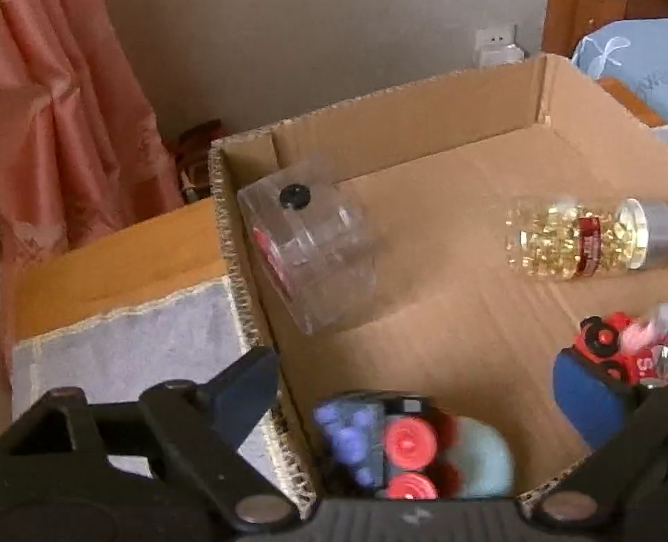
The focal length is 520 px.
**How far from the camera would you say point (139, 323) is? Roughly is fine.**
Depth: 0.31 meters.

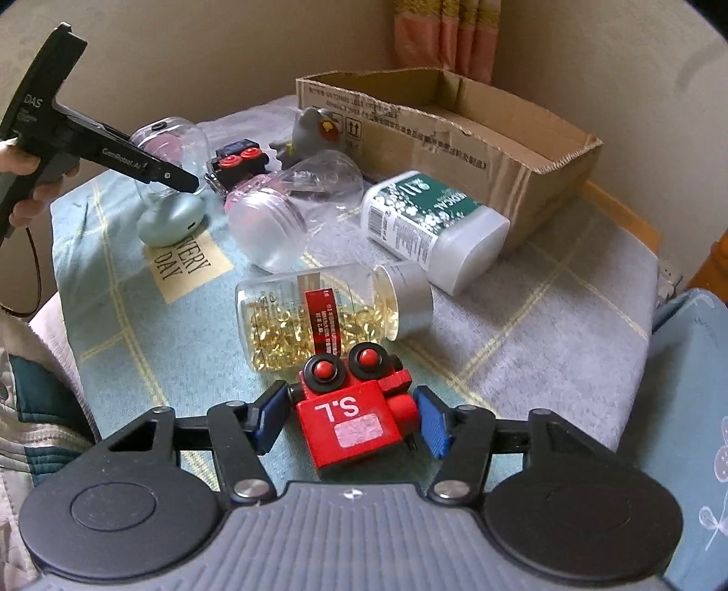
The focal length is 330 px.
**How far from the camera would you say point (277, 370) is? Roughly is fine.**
Depth: 0.17 meters.

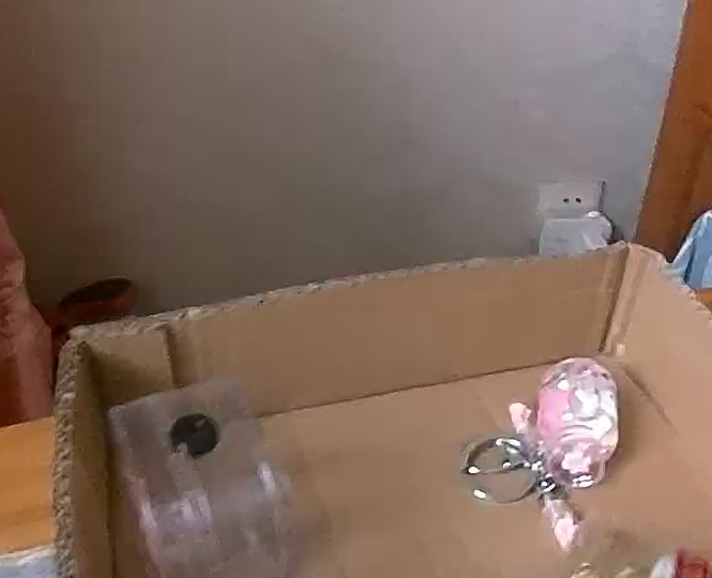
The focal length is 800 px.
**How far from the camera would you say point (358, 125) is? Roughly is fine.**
Depth: 0.87 meters.

